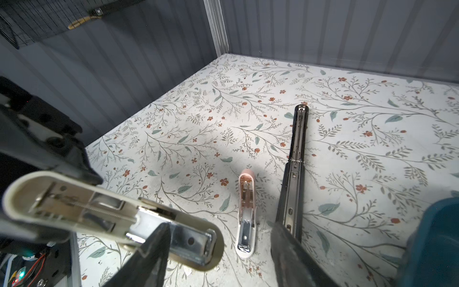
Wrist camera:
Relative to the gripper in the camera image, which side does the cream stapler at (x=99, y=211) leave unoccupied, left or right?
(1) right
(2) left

(1) right

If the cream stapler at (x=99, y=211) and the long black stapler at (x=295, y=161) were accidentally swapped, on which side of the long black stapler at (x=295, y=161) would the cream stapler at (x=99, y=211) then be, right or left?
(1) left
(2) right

(2) right

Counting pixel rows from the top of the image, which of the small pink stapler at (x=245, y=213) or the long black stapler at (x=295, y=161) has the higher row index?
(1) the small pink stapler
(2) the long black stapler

(1) the small pink stapler

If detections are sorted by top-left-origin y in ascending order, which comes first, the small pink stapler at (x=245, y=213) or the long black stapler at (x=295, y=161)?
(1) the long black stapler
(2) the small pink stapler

(1) the long black stapler

